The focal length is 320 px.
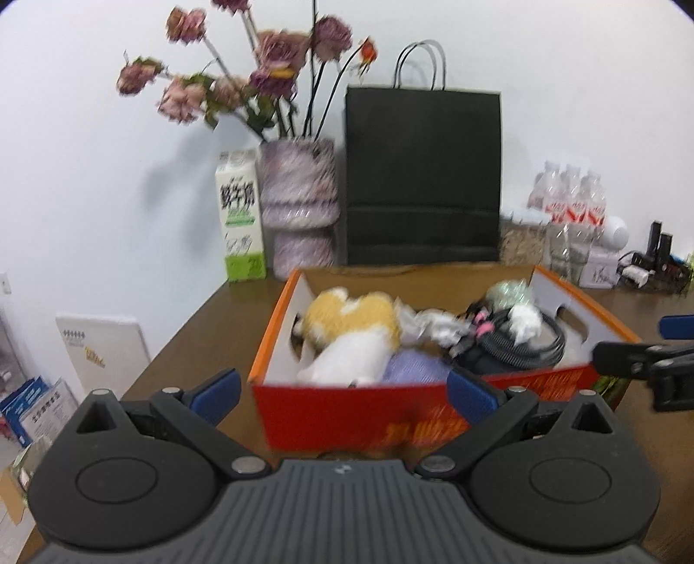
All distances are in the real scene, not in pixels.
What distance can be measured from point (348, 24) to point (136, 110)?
19.68 inches

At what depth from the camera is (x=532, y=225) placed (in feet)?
1.61

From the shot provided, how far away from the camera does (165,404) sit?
81 millimetres

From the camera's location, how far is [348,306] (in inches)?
11.69

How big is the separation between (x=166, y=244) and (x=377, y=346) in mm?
611

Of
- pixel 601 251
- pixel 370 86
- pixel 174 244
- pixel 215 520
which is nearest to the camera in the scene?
pixel 215 520

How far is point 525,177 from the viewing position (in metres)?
0.56

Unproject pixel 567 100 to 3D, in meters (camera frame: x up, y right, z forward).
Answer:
(0.407, 0.479, 0.479)

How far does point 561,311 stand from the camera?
0.33m

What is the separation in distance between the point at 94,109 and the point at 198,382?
766mm

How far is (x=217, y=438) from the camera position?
2.66 inches

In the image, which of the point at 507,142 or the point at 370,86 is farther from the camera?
the point at 507,142

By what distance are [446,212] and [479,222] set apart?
59mm

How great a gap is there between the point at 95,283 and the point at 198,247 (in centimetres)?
39.1

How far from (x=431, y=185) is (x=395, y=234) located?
0.327 ft

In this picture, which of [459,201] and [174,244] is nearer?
[459,201]

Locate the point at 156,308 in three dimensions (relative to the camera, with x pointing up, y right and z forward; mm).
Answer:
(-46, -479, 731)

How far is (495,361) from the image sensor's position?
10.25 inches

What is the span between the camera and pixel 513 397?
0.285 ft

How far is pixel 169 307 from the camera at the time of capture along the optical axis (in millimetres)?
726

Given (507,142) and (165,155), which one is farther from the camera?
(165,155)

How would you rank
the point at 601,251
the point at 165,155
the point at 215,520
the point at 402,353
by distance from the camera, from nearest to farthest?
the point at 215,520, the point at 402,353, the point at 601,251, the point at 165,155

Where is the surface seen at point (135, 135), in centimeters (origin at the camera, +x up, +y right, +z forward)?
(35.7, -48.0, 56.7)
